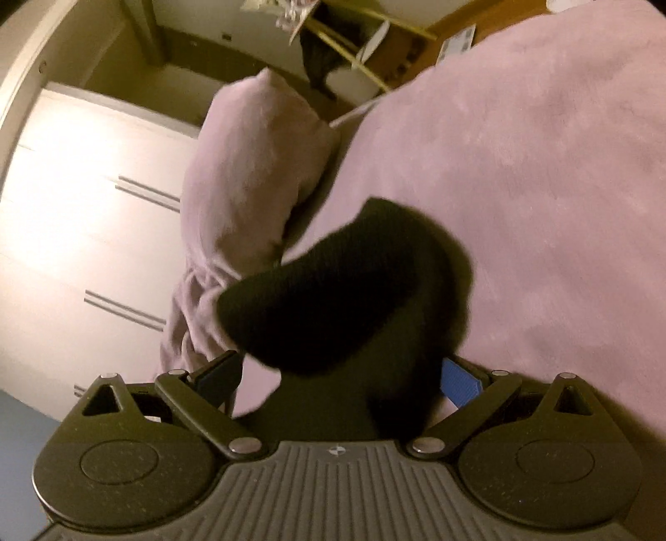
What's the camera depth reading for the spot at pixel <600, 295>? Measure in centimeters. roughly 6.0 cm
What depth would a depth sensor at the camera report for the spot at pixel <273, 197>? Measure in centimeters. roughly 36.9 cm
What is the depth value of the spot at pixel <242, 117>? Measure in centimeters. roughly 32.7 cm
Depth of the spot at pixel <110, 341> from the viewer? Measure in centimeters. roughly 176.0 cm
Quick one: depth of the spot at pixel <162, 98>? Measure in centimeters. roughly 248.6 cm
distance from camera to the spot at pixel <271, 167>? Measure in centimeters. roughly 34.5 cm
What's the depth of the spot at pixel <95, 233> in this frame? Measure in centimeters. roughly 159.9 cm
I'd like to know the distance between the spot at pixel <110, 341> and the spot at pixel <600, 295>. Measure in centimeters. roughly 241.9 cm
